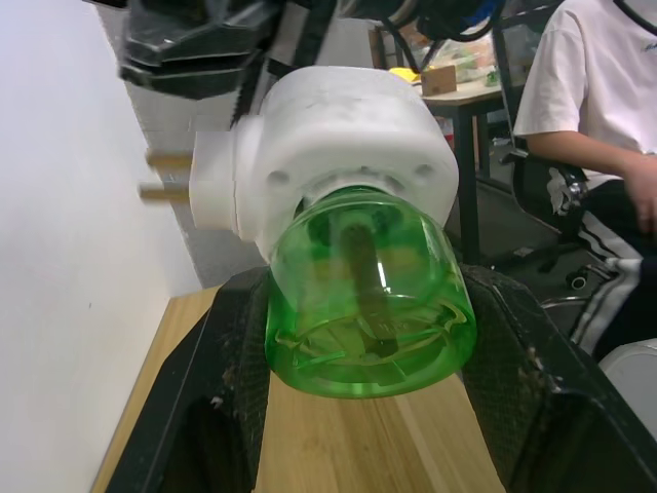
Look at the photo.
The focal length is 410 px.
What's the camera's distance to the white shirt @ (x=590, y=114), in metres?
0.899 m
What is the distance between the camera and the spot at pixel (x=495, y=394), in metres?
0.071 m
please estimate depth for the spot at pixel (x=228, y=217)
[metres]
0.108 m
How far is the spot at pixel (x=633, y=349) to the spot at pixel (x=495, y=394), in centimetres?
32.7 cm
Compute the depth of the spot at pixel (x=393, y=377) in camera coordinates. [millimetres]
81 mm
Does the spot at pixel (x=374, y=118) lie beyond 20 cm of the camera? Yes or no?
no
